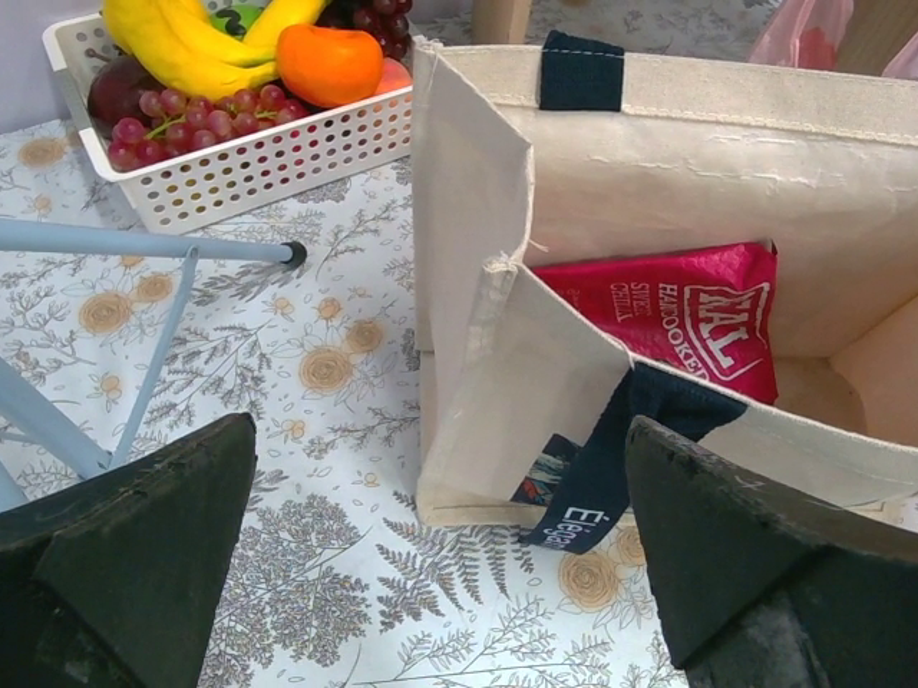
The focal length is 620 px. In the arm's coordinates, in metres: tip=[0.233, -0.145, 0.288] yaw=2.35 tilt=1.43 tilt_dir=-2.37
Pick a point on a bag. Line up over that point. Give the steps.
Bag: at (680, 154)
Where the gripper would land: (411, 613)
Gap right in the picture ~ 0.121 m
Gap up in the picture ~ 0.177 m
Picture right, in the arm's axes = (cos(yaw), sin(yaw)) = (cos(2.35), sin(2.35)) = (-0.703, 0.711)
Picture up, in the arm's axes = (-sin(yaw), cos(yaw)) = (-0.711, -0.703)
Move = gap right * picture right + gap up * picture up = 0.121 * (-0.703, 0.711) + 0.177 * (-0.711, -0.703) = (-0.211, -0.038) m
Goal = tip + move = (0.233, -0.145) + (-0.211, -0.038) = (0.022, -0.183) m
Distance to move = sqrt((-0.211)**2 + (-0.038)**2) = 0.214 m
Lined up before the move (within 0.02 m)? 0.214 >= 0.02, so no
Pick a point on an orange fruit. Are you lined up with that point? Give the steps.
Orange fruit: at (329, 58)
Where the gripper would land: (411, 613)
Gap right in the picture ~ -0.079 m
Gap up in the picture ~ 0.381 m
Picture right, in the arm's axes = (cos(yaw), sin(yaw)) = (cos(2.35), sin(2.35)) = (-0.703, 0.711)
Picture up, in the arm's axes = (-sin(yaw), cos(yaw)) = (-0.711, -0.703)
Move = gap right * picture right + gap up * picture up = -0.079 * (-0.703, 0.711) + 0.381 * (-0.711, -0.703) = (-0.215, -0.324) m
Goal = tip + move = (0.233, -0.145) + (-0.215, -0.324) = (0.018, -0.469) m
Distance to move = sqrt((-0.215)**2 + (-0.324)**2) = 0.389 m
Lined up (within 0.02 m)? 0.389 >= 0.02, so no
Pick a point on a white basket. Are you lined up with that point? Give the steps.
White basket: at (224, 179)
Where the gripper would land: (411, 613)
Gap right in the picture ~ -0.162 m
Gap up in the picture ~ 0.315 m
Picture right, in the arm's axes = (cos(yaw), sin(yaw)) = (cos(2.35), sin(2.35)) = (-0.703, 0.711)
Picture up, in the arm's axes = (-sin(yaw), cos(yaw)) = (-0.711, -0.703)
Move = gap right * picture right + gap up * picture up = -0.162 * (-0.703, 0.711) + 0.315 * (-0.711, -0.703) = (-0.110, -0.337) m
Goal = tip + move = (0.233, -0.145) + (-0.110, -0.337) = (0.123, -0.482) m
Distance to move = sqrt((-0.110)**2 + (-0.337)**2) = 0.354 m
Lined up (within 0.02 m)? 0.354 >= 0.02, so no
